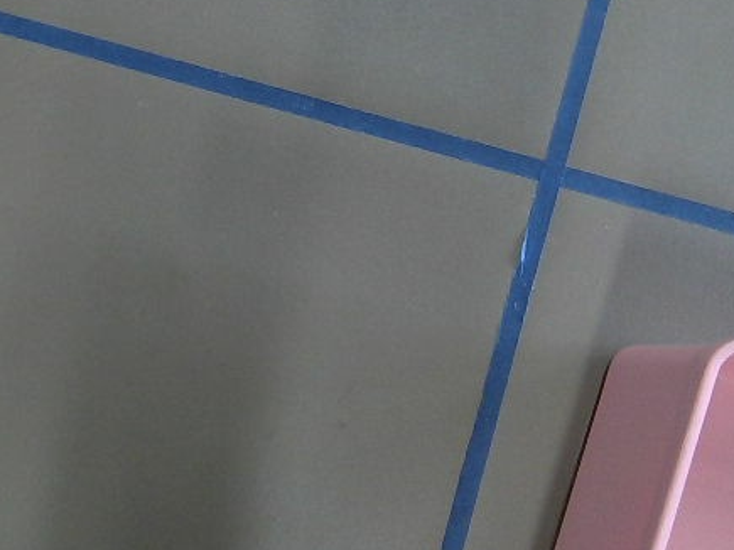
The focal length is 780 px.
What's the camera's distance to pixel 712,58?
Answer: 373 mm
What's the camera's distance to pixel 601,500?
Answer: 328 mm
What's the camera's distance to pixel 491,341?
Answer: 365 mm
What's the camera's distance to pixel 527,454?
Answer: 366 mm
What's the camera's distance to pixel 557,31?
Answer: 368 mm
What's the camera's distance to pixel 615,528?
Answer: 305 mm
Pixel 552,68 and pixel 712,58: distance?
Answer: 75 mm
